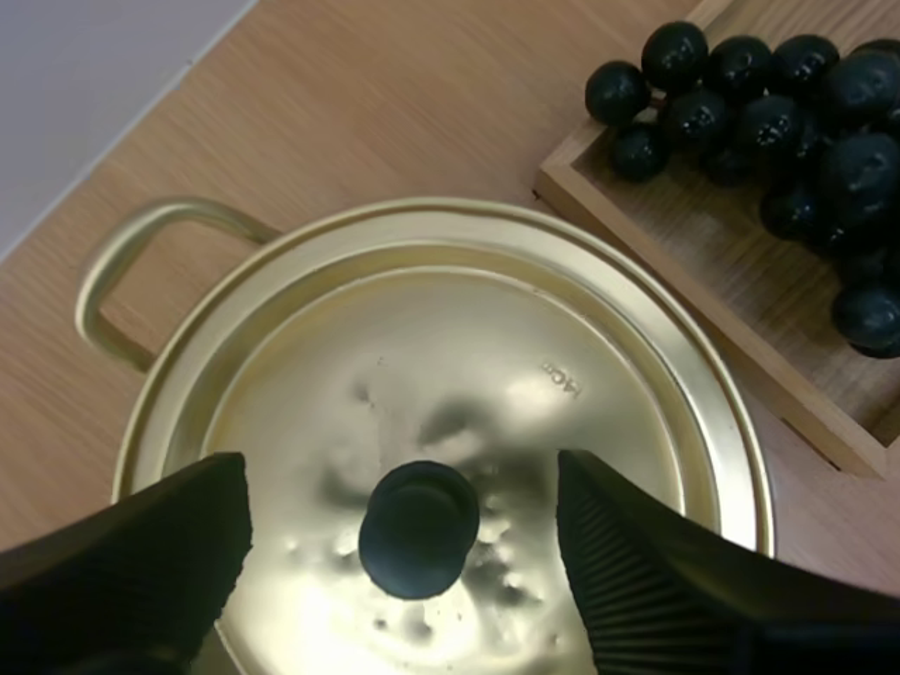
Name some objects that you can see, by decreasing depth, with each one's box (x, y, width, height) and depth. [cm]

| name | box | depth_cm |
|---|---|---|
| wooden tray | [536, 0, 364, 477] | 20.4 |
| black grape bunch | [585, 21, 315, 338] | 16.8 |
| gold metal pot | [76, 198, 697, 477] | 14.9 |

